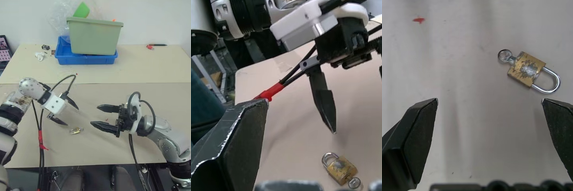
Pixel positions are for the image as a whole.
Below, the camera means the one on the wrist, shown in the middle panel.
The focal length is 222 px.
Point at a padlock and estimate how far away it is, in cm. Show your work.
Location: (340, 168)
Endpoints: (333, 179), (350, 162)
Span in the image = sqrt((350 - 333)^2 + (179 - 162)^2) = 24 px
Physical span ≈ 2.3 cm
Depth = focal length * physical span / span in the image = 222 * 2.3 / 24 = 21.3 cm
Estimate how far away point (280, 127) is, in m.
0.309
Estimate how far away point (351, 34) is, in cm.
19.8
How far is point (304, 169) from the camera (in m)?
0.237
